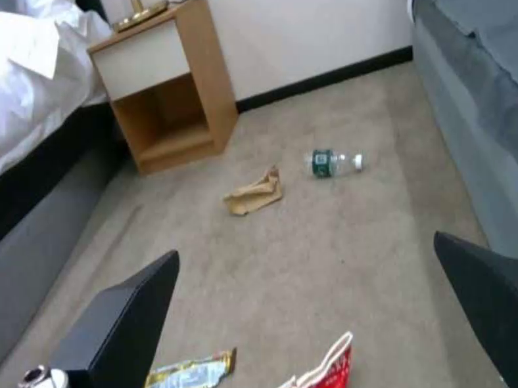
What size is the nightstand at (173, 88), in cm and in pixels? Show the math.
Actual span ≈ 48.6 cm
Opposite edges: (114, 114), (225, 67)
Span in the image = sqrt((225 - 114)^2 + (114 - 67)^2) = 121 px
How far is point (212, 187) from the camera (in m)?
1.169
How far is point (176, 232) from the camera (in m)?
1.040
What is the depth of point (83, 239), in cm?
120.2
